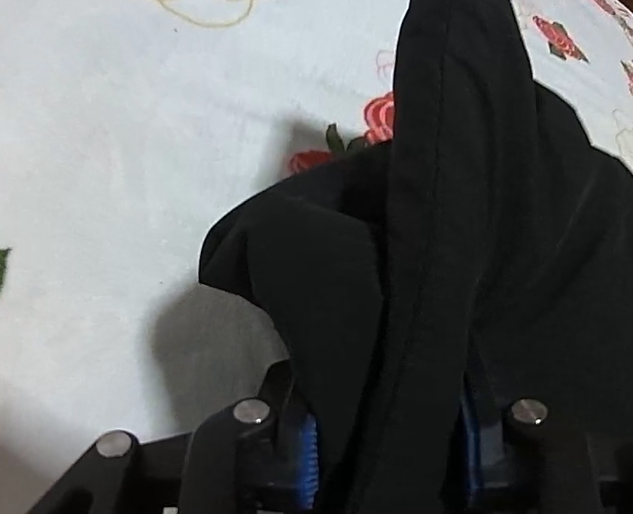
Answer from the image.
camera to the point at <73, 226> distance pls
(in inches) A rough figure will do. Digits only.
8
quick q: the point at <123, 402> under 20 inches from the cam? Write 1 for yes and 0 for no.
1
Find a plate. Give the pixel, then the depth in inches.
Can't see any plate.
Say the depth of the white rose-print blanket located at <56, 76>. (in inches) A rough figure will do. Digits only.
8
